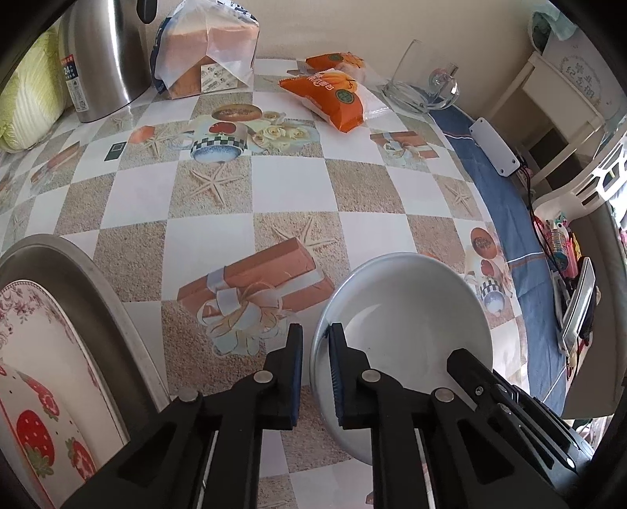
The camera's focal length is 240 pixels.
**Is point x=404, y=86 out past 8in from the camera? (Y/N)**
Y

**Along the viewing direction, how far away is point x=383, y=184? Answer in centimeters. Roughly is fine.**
21cm.

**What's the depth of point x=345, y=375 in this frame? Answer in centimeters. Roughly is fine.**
Approximately 8cm.

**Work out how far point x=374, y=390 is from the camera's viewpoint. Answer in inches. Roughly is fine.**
The depth is 3in.

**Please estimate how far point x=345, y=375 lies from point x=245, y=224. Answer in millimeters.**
It comes to 126mm.

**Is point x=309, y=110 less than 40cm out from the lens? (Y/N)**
Y

